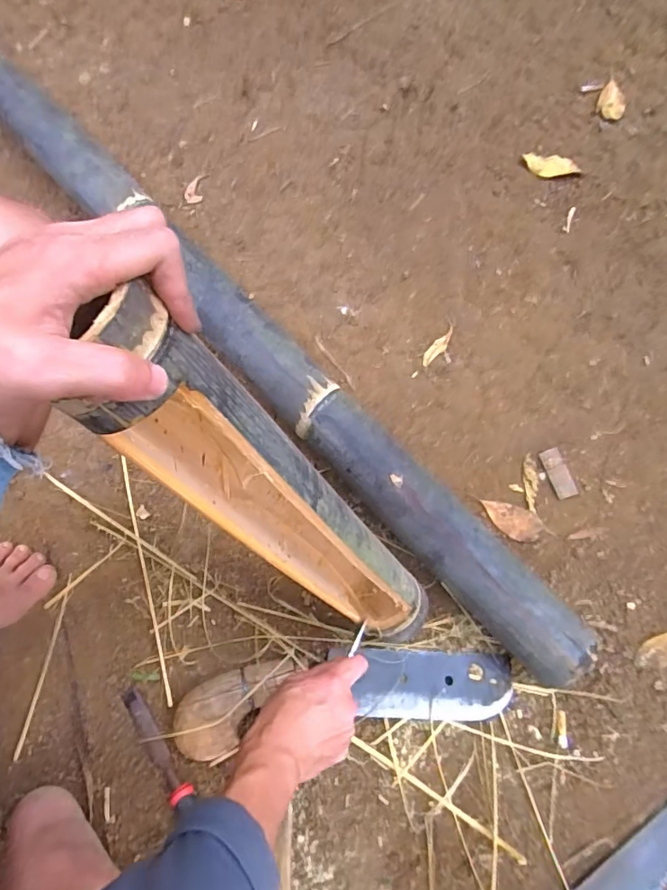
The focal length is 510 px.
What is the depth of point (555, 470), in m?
0.664
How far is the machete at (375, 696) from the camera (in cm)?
56.1
